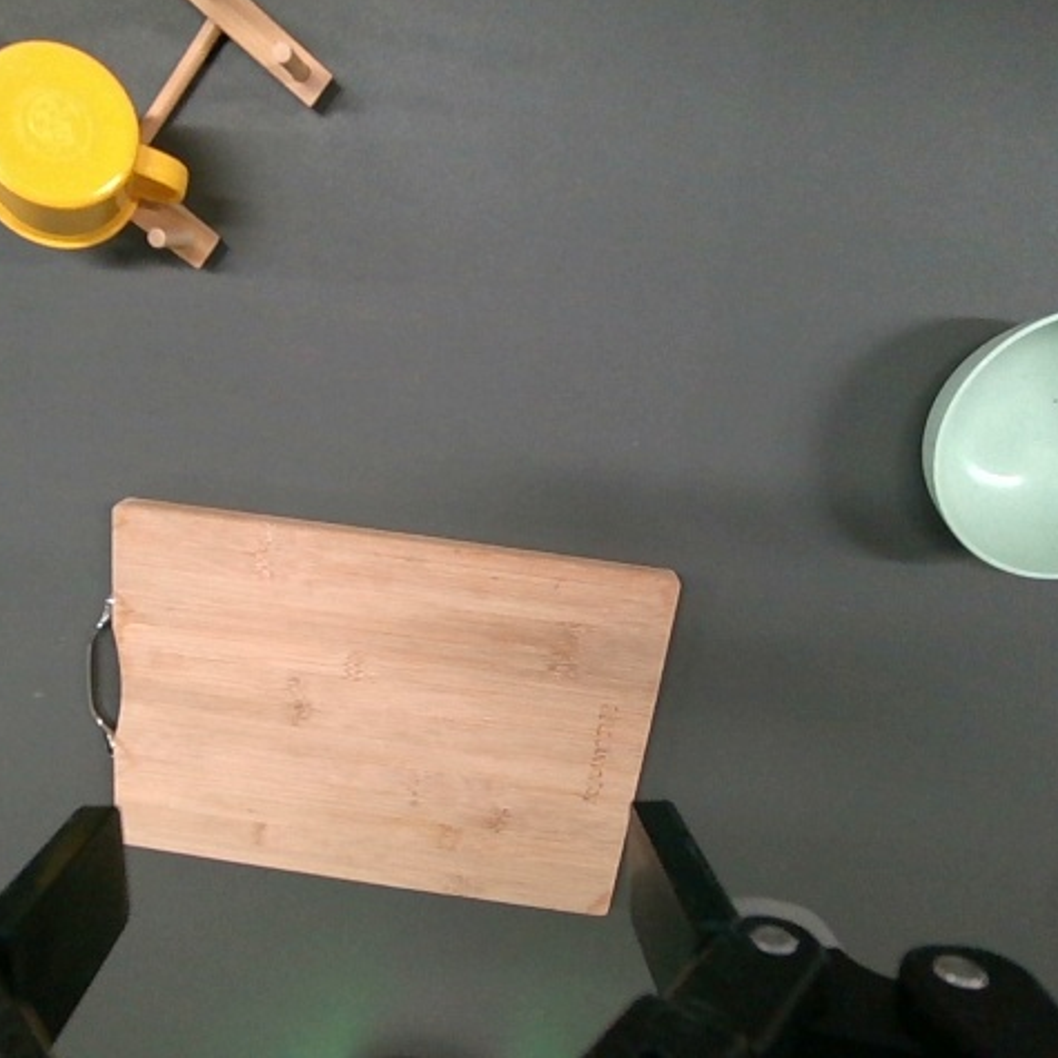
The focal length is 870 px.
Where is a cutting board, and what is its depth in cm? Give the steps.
Pixel: (370, 707)
Opposite edges: (121, 672), (644, 744)
Apparent span = √((644 - 121)² + (744 - 672)²) = 528 px
True span ≈ 32.4 cm
Distance from the camera = focal length · true span / apparent span = 870 · 32.4 / 528 = 53.4 cm
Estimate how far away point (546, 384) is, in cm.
47.4
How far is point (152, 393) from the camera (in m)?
0.492
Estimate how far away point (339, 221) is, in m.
0.457
